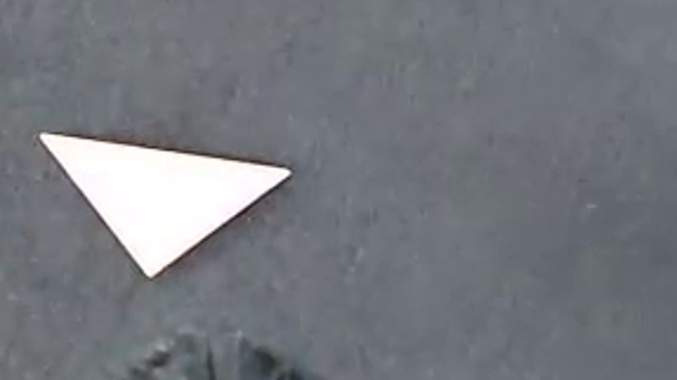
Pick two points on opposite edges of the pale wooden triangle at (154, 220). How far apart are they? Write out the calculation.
True size ≈ 2.6 cm
Edges: (147, 274), (165, 150)
Apparent size = sqrt((165 - 147)^2 + (274 - 150)^2) = 125 px
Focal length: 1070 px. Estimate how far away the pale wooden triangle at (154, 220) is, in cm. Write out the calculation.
Depth = focal length * true size / apparent size = 1070 * 2.6 / 125 = 22.3 cm
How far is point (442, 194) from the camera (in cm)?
23.1
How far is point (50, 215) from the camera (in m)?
0.22
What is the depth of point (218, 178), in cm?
21.9
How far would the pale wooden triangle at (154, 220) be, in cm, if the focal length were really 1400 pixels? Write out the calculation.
Depth = focal length * true size / apparent size = 1400 * 2.6 / 125 = 29.1 cm
